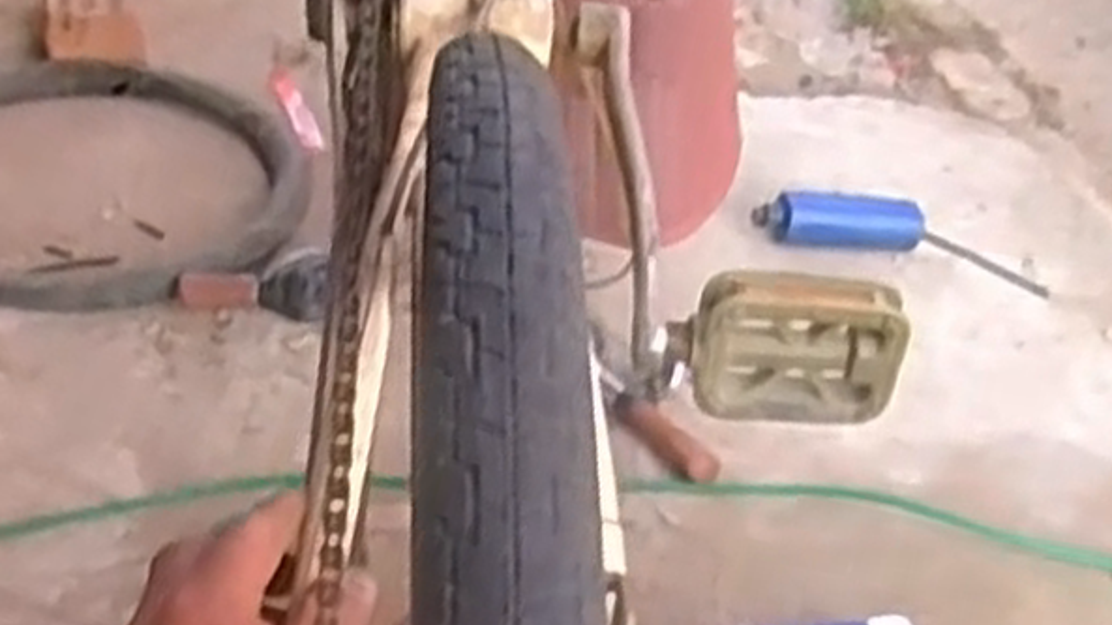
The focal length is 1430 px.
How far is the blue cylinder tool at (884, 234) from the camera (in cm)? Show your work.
Edges: (755, 224), (1043, 286)
True size across the view ~ 36.1 cm
Size in pixels = sqrt((1043 - 755)**2 + (286 - 224)**2) = 295 px
Depth = focal length * true size / size in pixels = 1430 * 36.1 / 295 = 175.0 cm
